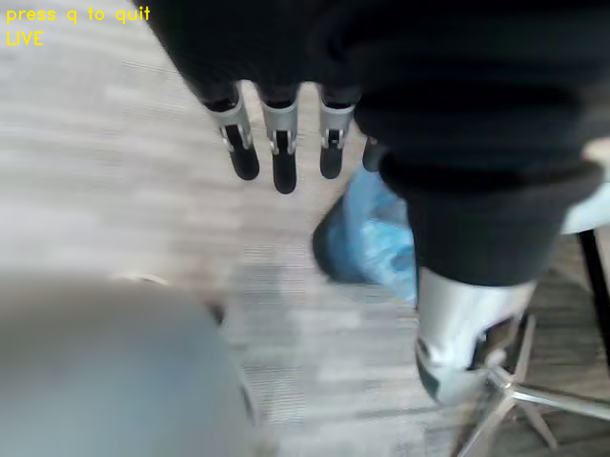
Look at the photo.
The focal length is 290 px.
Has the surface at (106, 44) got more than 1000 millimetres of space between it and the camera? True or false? False.
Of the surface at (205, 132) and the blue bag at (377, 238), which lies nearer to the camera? blue bag at (377, 238)
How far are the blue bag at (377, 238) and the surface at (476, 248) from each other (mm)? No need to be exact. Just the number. 323
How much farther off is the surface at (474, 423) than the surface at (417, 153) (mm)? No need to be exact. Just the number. 618
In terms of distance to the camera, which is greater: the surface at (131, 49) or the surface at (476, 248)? surface at (131, 49)
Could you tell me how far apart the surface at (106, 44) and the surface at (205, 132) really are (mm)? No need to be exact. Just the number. 290
